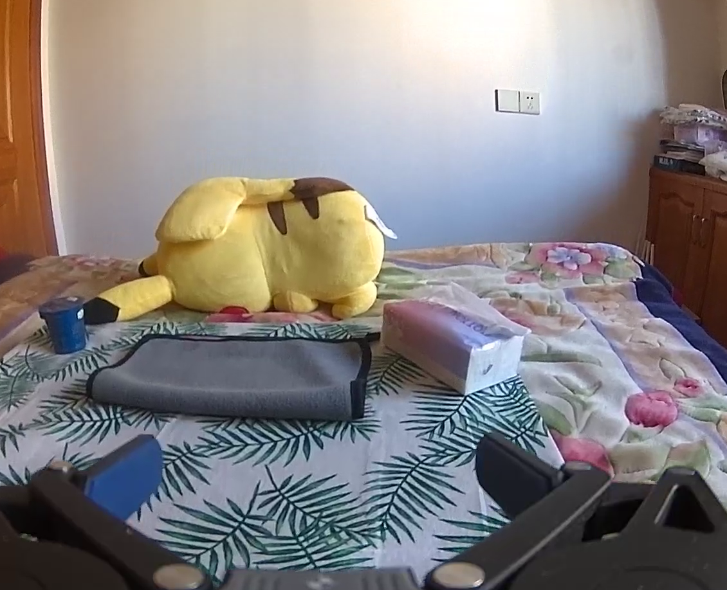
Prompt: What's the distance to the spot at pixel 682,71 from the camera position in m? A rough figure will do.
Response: Approximately 1.4 m.

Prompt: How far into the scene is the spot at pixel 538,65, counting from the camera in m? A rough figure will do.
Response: The spot at pixel 538,65 sits about 1.5 m away.

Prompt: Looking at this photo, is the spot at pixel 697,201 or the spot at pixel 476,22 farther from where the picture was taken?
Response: Looks like the spot at pixel 476,22.

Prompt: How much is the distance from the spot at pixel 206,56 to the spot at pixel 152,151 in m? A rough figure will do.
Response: About 0.4 m.

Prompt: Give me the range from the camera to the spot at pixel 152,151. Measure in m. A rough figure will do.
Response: Roughly 1.6 m from the viewpoint.

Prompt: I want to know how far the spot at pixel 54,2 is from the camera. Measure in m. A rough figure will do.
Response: Somewhere near 1.4 m.

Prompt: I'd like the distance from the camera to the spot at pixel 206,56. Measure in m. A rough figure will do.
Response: Its depth is about 1.5 m.

